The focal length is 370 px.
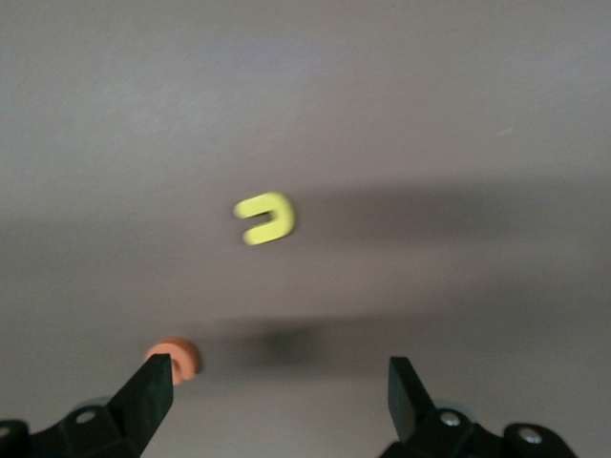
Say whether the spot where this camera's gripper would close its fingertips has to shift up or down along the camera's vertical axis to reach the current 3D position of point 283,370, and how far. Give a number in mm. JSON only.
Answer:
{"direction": "down", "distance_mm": 19}

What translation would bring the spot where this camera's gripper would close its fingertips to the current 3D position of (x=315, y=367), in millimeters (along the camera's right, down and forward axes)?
(15, 17, 42)

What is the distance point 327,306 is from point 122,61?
161 millimetres

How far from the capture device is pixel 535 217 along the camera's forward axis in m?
0.185

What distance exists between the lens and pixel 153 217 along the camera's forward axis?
194mm

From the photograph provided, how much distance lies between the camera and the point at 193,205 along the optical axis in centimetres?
19.1

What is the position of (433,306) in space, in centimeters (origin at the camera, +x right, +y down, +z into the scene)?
(6.7, 4.1, 19.6)

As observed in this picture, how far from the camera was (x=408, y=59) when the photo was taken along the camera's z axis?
173mm

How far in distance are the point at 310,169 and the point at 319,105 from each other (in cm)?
3.1

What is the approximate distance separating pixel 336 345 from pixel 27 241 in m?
0.179

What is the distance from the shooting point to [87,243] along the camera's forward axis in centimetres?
19.8

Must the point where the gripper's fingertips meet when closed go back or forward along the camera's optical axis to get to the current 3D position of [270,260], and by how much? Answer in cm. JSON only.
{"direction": "forward", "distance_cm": 3.1}

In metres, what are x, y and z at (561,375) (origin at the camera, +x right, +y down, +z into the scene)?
(0.139, 0.080, 0.201)

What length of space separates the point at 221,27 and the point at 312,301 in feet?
0.473

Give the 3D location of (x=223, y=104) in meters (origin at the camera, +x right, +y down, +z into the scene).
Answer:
(-0.041, -0.062, 0.181)

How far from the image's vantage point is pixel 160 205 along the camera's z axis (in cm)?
19.2

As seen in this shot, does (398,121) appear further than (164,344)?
No

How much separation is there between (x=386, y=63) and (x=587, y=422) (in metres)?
0.224

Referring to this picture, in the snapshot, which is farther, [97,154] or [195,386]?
[195,386]

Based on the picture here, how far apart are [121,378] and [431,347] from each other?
178mm

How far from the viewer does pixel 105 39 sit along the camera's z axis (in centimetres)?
17.8

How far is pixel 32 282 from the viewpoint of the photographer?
0.204 metres

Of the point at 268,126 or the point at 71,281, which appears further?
the point at 71,281

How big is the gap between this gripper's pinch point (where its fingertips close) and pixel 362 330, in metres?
0.055

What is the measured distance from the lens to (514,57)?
17.1 cm
